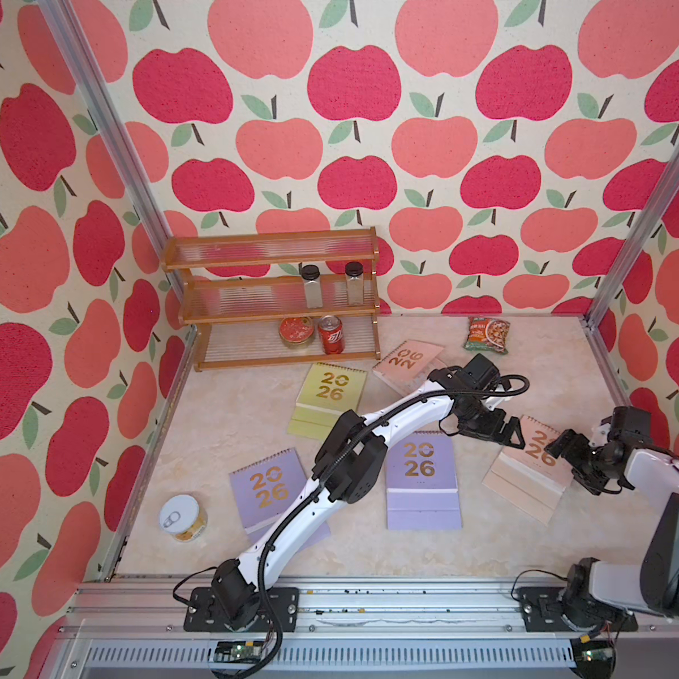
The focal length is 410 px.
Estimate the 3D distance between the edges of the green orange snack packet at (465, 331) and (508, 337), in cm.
11.4
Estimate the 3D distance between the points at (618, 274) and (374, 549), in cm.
94.2
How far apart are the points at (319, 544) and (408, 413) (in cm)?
35.8
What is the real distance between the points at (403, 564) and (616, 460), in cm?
43.2
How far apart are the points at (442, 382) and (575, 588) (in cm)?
40.0
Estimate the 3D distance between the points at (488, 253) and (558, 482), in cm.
59.8
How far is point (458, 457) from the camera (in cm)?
94.5
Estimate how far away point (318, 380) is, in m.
1.074
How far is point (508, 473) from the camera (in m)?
0.918
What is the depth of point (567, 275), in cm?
116.4
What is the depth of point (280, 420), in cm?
101.0
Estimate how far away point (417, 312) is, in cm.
126.4
